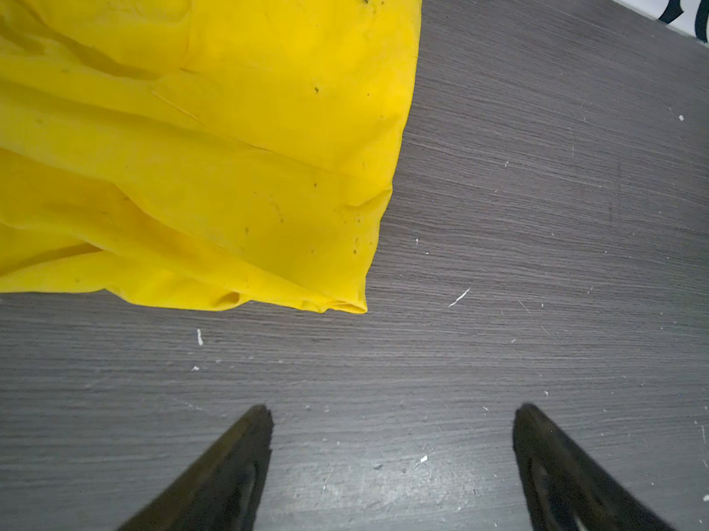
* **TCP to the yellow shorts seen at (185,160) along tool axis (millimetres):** 96
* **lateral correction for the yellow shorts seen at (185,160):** left
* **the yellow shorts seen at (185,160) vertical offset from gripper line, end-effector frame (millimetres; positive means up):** 60
